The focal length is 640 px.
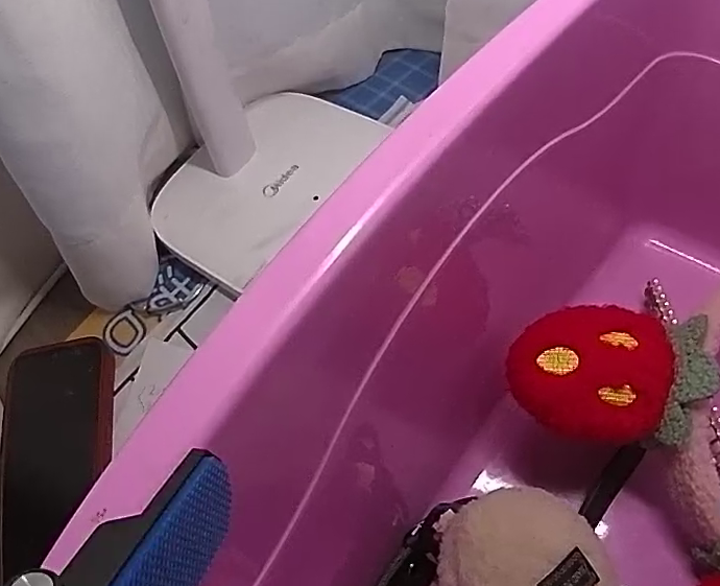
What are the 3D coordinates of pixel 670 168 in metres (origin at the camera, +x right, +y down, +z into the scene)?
(0.156, -0.064, 0.294)

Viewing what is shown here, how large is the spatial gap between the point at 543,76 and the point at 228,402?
4.87 inches

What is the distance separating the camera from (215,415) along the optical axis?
0.399 feet

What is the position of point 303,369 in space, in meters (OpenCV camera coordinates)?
(-0.013, 0.017, 0.141)

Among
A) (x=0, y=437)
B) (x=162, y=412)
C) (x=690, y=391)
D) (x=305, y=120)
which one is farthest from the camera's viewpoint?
(x=305, y=120)

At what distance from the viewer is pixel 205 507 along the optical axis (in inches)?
4.10

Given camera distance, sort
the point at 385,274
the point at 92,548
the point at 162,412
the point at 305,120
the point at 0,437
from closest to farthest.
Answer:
the point at 92,548
the point at 162,412
the point at 385,274
the point at 0,437
the point at 305,120

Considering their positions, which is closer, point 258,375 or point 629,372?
point 258,375

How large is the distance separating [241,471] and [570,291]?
216mm

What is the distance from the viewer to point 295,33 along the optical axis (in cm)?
36.7

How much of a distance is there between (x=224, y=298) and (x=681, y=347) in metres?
0.244

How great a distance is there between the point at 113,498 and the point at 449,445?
6.48 inches

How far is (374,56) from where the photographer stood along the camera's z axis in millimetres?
427

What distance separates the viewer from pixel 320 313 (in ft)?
0.448

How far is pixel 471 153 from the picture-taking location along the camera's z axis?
160 millimetres

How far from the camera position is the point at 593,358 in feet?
0.752

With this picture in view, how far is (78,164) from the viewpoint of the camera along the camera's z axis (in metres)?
0.277

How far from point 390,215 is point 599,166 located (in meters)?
0.149

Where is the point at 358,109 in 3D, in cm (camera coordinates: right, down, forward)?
(-0.3, -12.3, 42.2)

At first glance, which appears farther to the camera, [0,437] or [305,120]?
[305,120]

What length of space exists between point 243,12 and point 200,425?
27.3 cm

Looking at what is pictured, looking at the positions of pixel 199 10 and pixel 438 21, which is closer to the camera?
pixel 199 10

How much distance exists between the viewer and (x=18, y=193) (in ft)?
1.141
